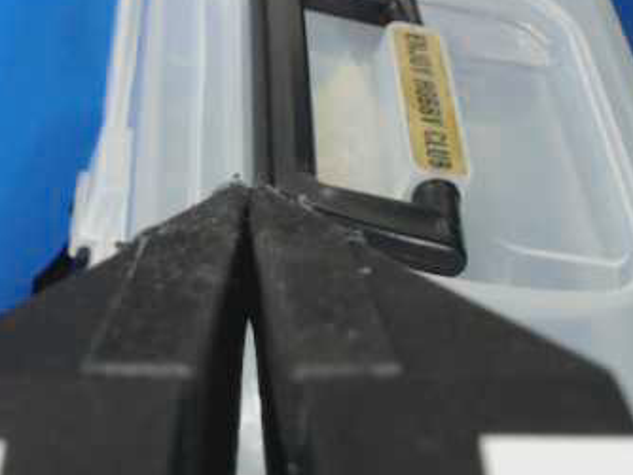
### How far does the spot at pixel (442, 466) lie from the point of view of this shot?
8.5 cm.

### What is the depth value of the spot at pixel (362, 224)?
38.4 cm.

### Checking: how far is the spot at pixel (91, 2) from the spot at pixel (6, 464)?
51.0 cm.

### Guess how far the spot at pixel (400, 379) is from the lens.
9.8 cm.

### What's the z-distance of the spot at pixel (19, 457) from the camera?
8.5 cm.

